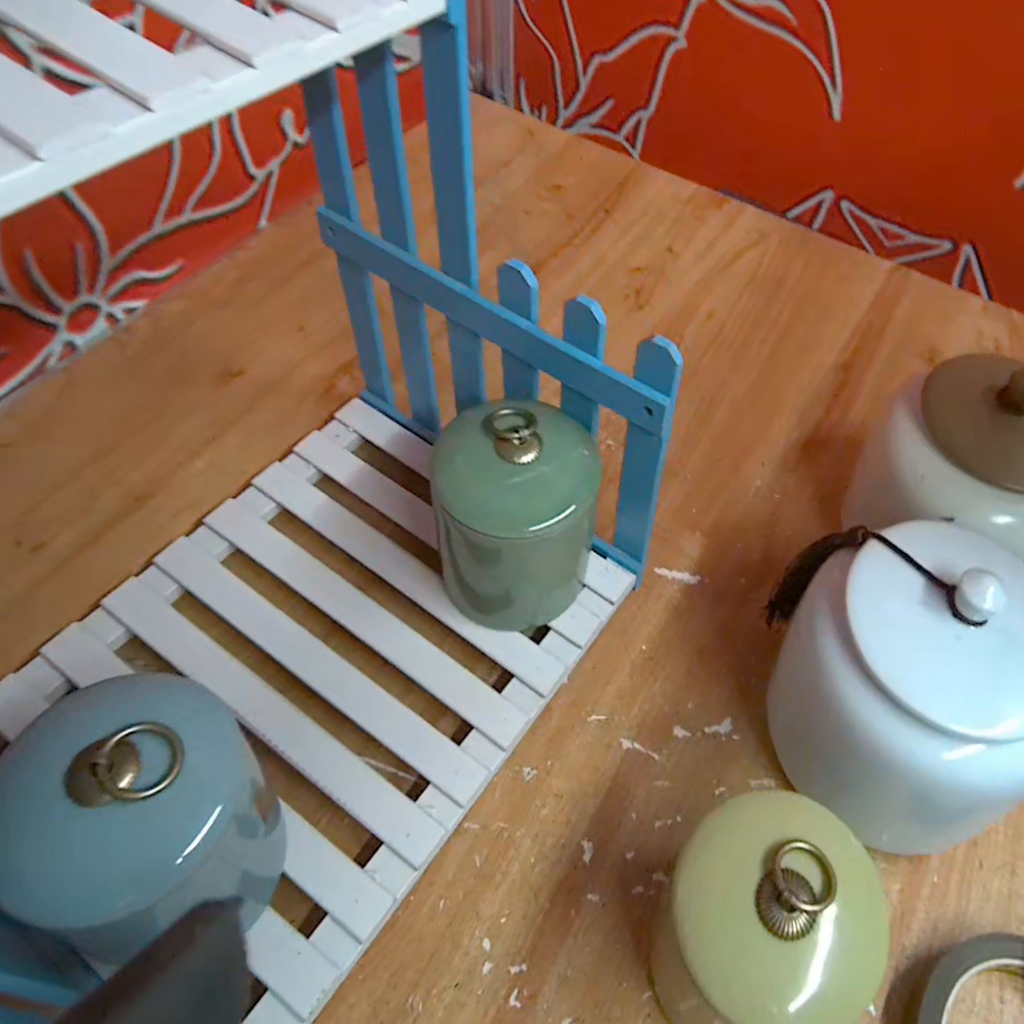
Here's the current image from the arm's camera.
wondering how long the sage green canister at pixel (517, 460) is
I need it in cm.
The longest measurement of the sage green canister at pixel (517, 460) is around 11.0 cm.
How broad is the sage green canister at pixel (517, 460) (cm)?
The width across the sage green canister at pixel (517, 460) works out to 7.1 cm.
Distance of the sage green canister at pixel (517, 460) from the lens (cm)?
Measured from the camera, the sage green canister at pixel (517, 460) is 36.2 cm away.
